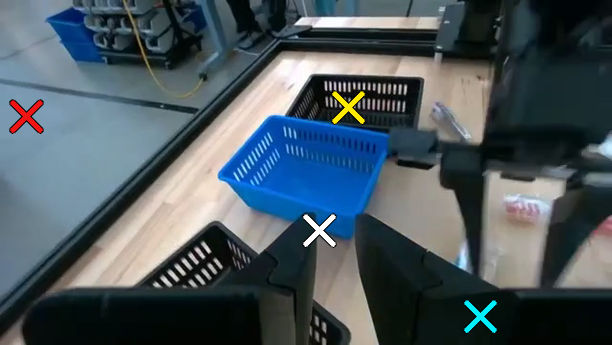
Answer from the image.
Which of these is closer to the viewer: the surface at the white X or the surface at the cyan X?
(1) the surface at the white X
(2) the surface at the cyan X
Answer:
(2)
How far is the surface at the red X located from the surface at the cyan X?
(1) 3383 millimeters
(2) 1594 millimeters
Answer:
(1)
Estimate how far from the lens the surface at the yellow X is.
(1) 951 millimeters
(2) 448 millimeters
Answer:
(2)
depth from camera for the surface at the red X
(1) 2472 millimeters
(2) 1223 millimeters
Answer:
(1)
